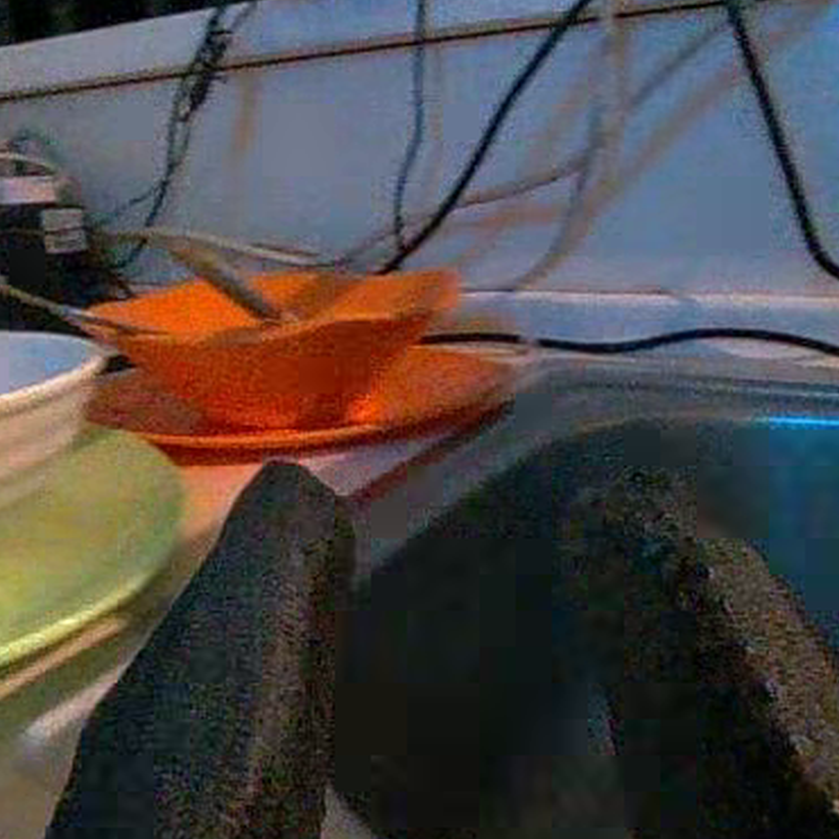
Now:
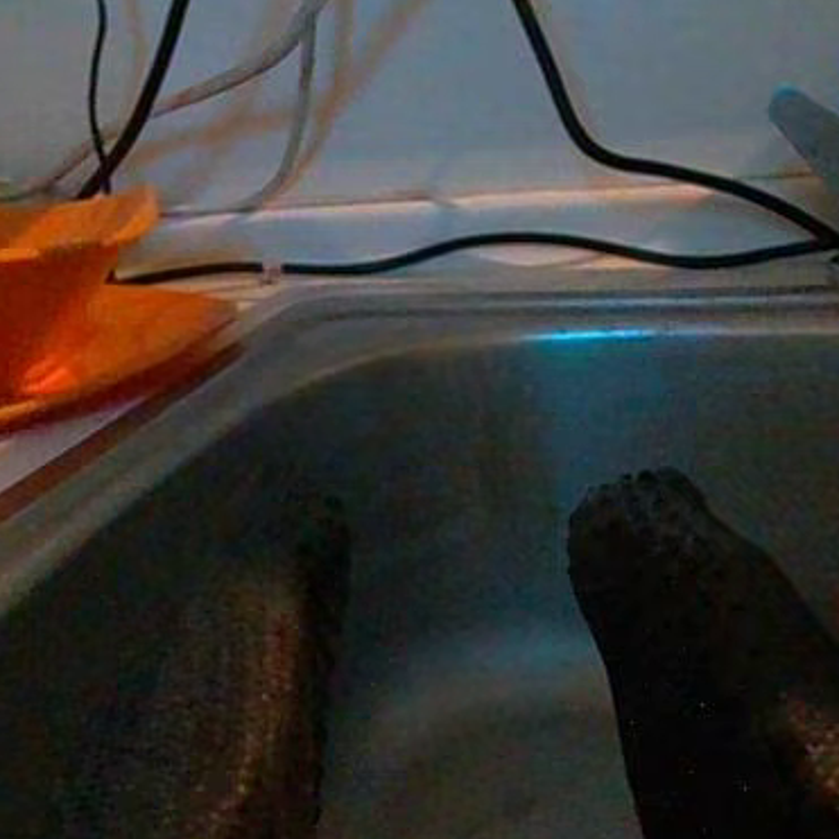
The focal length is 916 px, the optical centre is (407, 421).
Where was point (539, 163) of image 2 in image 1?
[770, 271]
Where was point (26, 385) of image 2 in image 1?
[352, 414]
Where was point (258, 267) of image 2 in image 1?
[516, 339]
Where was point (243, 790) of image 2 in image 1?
on the gripper
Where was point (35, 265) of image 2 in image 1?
[383, 325]
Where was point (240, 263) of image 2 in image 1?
[501, 334]
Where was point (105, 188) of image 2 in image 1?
[401, 264]
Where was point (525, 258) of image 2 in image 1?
[754, 351]
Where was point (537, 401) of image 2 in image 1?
[761, 472]
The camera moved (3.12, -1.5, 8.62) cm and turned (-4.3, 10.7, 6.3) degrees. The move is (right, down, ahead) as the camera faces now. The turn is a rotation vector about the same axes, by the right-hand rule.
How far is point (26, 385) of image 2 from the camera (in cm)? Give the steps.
Same point in image 1: (352, 414)
Lens distortion: small
With the camera's turn undone = (352, 414) rotated by (4.3, -10.7, -6.3) degrees = (172, 360)
Disparity in x = 172 - 26 = 146 px
Pixels from centre = 172 - 407 = -235 px
Depth = (focal length * move right - pixels from centre * move ahead) / disparity = (916 * 3.12 - (-235) * 8.62) / 146 = (2857.92 - (-2025.7)) / 146 = 4883.62 / 146 = 33.4 cm
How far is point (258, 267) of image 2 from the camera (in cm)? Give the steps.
Same point in image 1: (516, 339)
Lens distortion: small
With the camera's turn undone = (516, 339) rotated by (4.3, -10.7, -6.3) degrees = (331, 267)
Disparity in x = 331 - 258 = 73 px
Pixels from centre = 331 - 407 = -76 px
Depth = (focal length * move right - pixels from centre * move ahead) / disparity = (916 * 3.12 - (-76) * 8.62) / 73 = (2857.92 - (-655.12)) / 73 = 3513.04 / 73 = 48.1 cm
